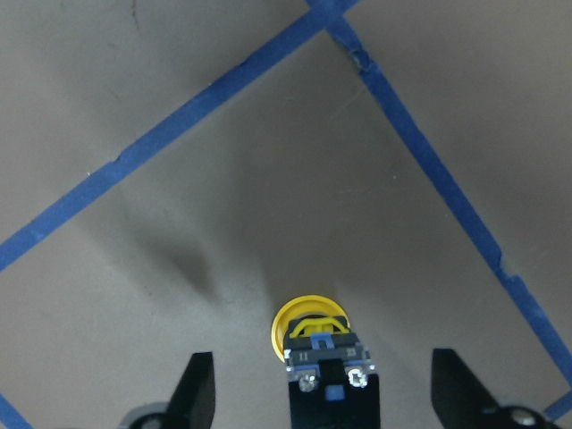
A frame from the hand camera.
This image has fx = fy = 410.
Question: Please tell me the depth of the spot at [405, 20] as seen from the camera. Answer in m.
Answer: 0.192 metres

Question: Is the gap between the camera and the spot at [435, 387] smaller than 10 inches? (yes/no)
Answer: Yes

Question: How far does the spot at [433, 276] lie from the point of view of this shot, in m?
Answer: 0.208 metres

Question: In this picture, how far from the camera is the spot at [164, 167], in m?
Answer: 0.193 metres

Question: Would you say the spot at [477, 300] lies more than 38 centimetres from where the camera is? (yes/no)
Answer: No

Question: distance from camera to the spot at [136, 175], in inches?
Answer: 7.6 inches

